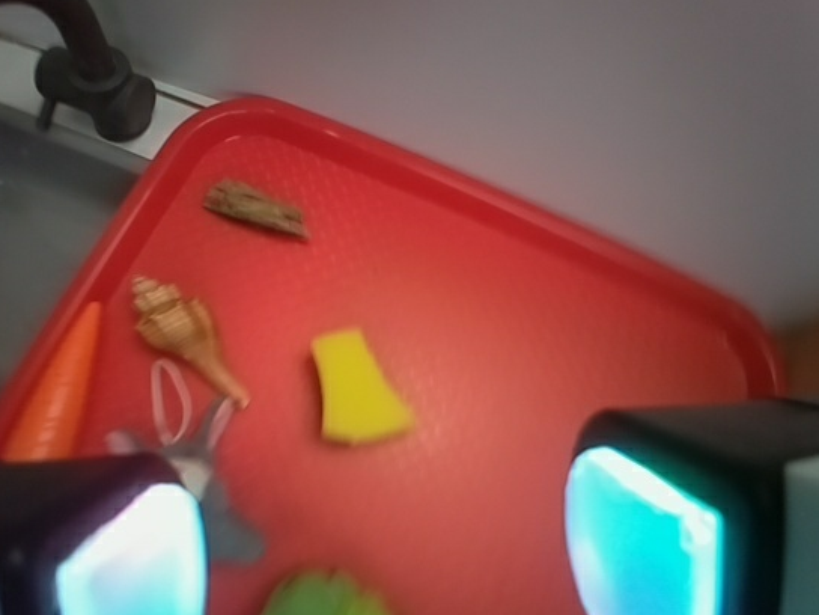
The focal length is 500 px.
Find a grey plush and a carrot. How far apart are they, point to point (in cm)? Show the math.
Grey plush: at (222, 507), depth ≈ 22.0 cm
Carrot: at (59, 392), depth ≈ 23.2 cm
Offset in the image plane ≈ 9.7 cm
Depth offset = 23.2 - 22.0 = 1.2 cm
Straight-line distance = sqrt(offset in the image plane^2 + depth offset^2) = sqrt(9.7^2 + 1.2^2) = 9.8 cm
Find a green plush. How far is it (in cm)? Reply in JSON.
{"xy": [322, 612], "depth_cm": 20.4}
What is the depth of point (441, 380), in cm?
27.3
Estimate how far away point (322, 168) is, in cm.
30.6
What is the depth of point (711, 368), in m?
0.302
